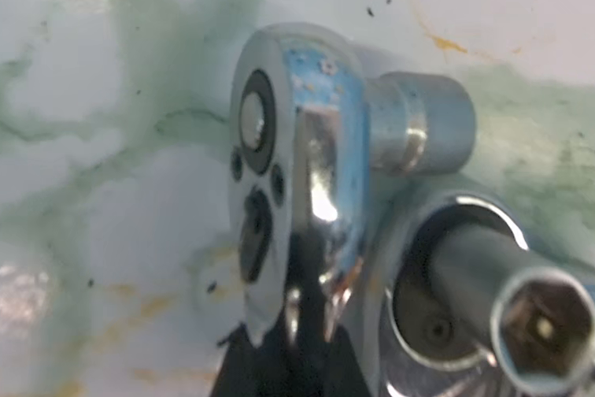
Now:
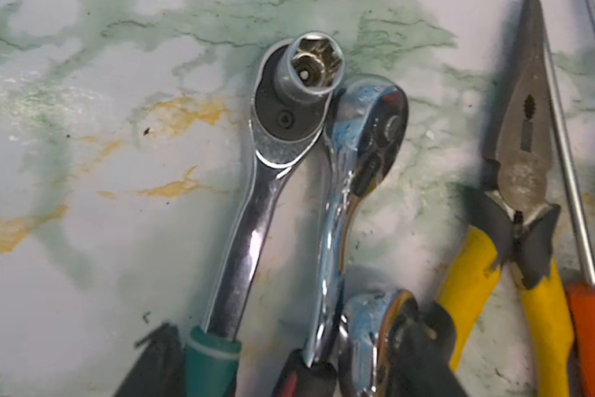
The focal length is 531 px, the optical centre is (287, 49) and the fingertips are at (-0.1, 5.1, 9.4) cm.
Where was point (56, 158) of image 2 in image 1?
[69, 314]
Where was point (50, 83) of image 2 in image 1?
[68, 197]
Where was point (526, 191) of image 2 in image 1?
out of view
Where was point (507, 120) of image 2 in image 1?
out of view
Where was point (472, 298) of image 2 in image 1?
out of view
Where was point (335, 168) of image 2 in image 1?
out of view
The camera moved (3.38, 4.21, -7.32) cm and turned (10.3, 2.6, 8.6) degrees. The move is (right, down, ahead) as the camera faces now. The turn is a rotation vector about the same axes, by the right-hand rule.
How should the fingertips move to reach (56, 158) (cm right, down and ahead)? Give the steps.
Match in image 1: (69, 314)
Lens distortion: small
Corrected for the turn = (69, 314) rotated by (-10.3, -2.6, -8.6) degrees = (67, 491)
Parallax in y = 491 − 158 = 333 px
Pixels from centre = 491 − 49 = 442 px
Depth = (focal length × move down − pixels from centre × move ahead) / parallax = (531 × 4.21 − 442 × (-7.32)) / 333 = (2235.51 − (-3235.44)) / 333 = 5470.95 / 333 = 16.4 cm
Right of the camera ≈ -7.2 cm
Down from the camera ≈ 3.2 cm
From the fingertips = (right, down, depth) − fingertips = (-7.2, 3.2, 16.4) − (-0.1, 5.1, 9.4) = (-7.1, -1.9, 7.0) cm
Between the fingers? no
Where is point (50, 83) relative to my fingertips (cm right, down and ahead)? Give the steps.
Match in image 1: (68, 197)
Lens distortion: small
Corrected for the turn = (68, 197) rotated by (-10.3, -2.6, -8.6) degrees = (56, 348)
Parallax in y = 348 − 83 = 265 px
Pixels from centre = 348 − 49 = 299 px
Depth = (focal length × move down − pixels from centre × move ahead) / parallax = (531 × 4.21 − 299 × (-7.32)) / 265 = (2235.51 − (-2188.68)) / 265 = 4424.19 / 265 = 16.7 cm
Right of the camera = (x − centre x) × depth / focal length = (50 − 287) × 16.7 / 531 = -7.5 cm
Down from the camera = (y − centre y) × depth / focal length = (83 − 49) × 16.7 / 531 = 1.1 cm
From the fingertips = (right, down, depth) − fingertips = (-7.5, 1.1, 16.7) − (-0.1, 5.1, 9.4) = (-7.4, -4.0, 7.3) cm
Between the fingers? no
